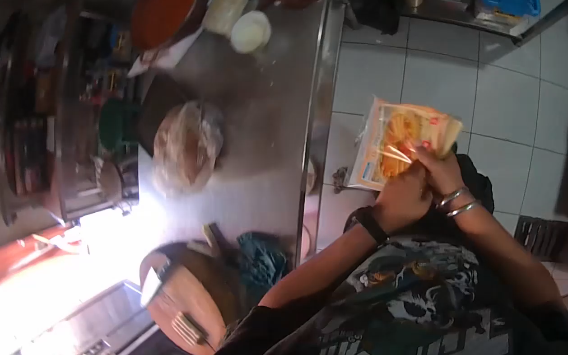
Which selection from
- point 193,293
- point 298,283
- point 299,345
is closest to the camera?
point 299,345

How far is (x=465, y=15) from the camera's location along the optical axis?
3.029ft

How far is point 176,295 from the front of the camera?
0.757 m

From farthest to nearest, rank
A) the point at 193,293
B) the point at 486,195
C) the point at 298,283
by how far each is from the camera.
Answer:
the point at 193,293 > the point at 486,195 > the point at 298,283

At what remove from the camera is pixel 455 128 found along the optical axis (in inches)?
15.51

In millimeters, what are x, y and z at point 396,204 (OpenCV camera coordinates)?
(174, 43, 407)

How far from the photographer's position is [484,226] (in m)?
0.345

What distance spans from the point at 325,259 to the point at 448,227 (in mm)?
235

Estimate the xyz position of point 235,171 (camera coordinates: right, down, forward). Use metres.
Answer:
(-0.123, -0.015, 0.699)

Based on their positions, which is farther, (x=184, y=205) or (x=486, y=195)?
(x=184, y=205)

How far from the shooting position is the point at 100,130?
5.349 ft

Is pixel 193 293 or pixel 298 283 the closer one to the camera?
pixel 298 283

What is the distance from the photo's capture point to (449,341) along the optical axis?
194mm

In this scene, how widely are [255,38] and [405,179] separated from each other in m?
0.438

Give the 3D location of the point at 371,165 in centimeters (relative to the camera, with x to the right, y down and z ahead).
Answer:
(18.9, -2.6, 58.4)

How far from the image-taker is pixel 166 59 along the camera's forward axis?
64.8 cm

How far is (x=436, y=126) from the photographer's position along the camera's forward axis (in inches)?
17.15

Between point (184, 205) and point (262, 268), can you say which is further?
point (184, 205)

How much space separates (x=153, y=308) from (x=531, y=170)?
180.4 centimetres

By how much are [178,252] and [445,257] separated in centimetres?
68.9

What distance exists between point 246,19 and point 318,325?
61.6 centimetres

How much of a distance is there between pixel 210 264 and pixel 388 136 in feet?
1.970

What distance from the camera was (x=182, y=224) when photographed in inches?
31.81
